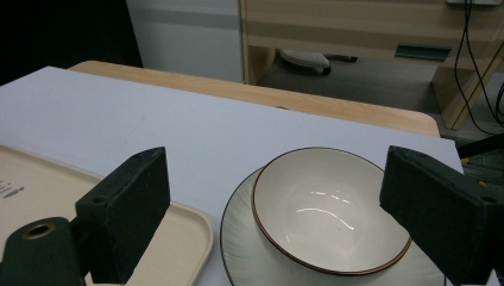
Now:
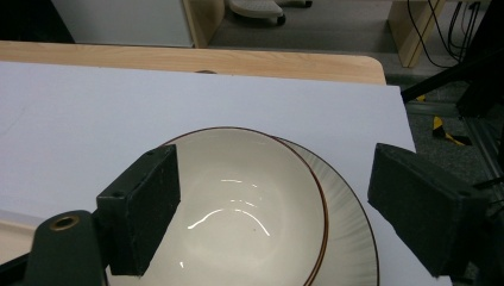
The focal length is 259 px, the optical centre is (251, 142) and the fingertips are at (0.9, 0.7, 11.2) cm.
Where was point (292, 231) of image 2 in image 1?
[373, 232]
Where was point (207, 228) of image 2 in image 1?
[302, 221]
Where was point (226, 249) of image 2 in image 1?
[317, 239]
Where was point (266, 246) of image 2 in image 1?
[350, 241]
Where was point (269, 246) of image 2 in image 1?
[352, 241]
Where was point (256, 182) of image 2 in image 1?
[343, 193]
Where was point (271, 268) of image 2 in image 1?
[355, 257]
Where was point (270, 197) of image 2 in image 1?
[354, 205]
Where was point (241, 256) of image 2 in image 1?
[330, 246]
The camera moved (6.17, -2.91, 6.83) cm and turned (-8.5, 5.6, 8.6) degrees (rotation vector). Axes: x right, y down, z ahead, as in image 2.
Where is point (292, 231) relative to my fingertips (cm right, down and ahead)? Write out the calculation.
Match in image 1: (373, 232)
Lens distortion: small
With the camera's turn undone = (373, 232) rotated by (8.5, -5.6, -8.6) degrees = (348, 172)
Disparity in y = 172 - 231 = -59 px
Pixels from centre = 172 - 142 = 30 px
Depth = (focal length × move down - pixels from centre × move ahead) / disparity = (259 × (-2.91) - 30 × 6.83) / (-59) = (-753.69 - 204.9) / (-59) = -958.59 / (-59) = 16.2 cm
Right of the camera = (x - centre x) × depth / focal length = (292 - 251) × 16.2 / 259 = 2.6 cm
Down from the camera = (y - centre y) × depth / focal length = (231 - 142) × 16.2 / 259 = 5.6 cm
Offset = (right, down, depth) - fingertips = (2.6, 5.6, 16.2) - (0.9, 0.7, 11.2) = (1.7, 4.9, 5.0) cm
If I closed now, would that point be between the fingertips? no
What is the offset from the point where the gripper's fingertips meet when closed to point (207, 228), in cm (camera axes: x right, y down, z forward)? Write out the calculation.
Match in image 1: (302, 221)
Lens distortion: small
With the camera's turn undone = (302, 221) rotated by (8.5, -5.6, -8.6) degrees = (283, 174)
Disparity in x = 283 - 207 = 76 px
Pixels from centre = 283 - 251 = 32 px
Depth = (focal length × move right - pixels from centre × move ahead) / disparity = (259 × 6.17 - 32 × 6.83) / 76 = (1598.03 - 218.56) / 76 = 1379.47 / 76 = 18.2 cm
Right of the camera = (x - centre x) × depth / focal length = (207 - 251) × 18.2 / 259 = -3.1 cm
Down from the camera = (y - centre y) × depth / focal length = (228 - 142) × 18.2 / 259 = 6.0 cm
Offset = (right, down, depth) - fingertips = (-3.1, 6.0, 18.2) - (0.9, 0.7, 11.2) = (-4.0, 5.3, 7.0) cm
If I closed now, would that point be between the fingertips? no
